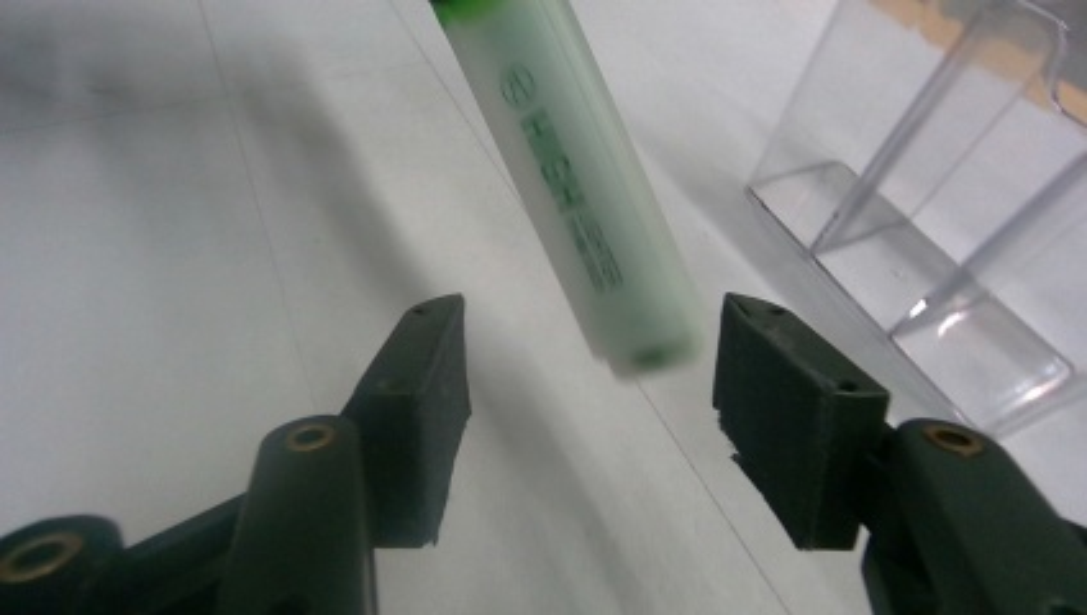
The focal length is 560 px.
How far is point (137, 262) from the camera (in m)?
0.185
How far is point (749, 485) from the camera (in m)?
0.160
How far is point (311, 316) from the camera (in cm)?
18.0
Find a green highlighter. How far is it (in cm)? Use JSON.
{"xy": [519, 44], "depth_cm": 10.1}
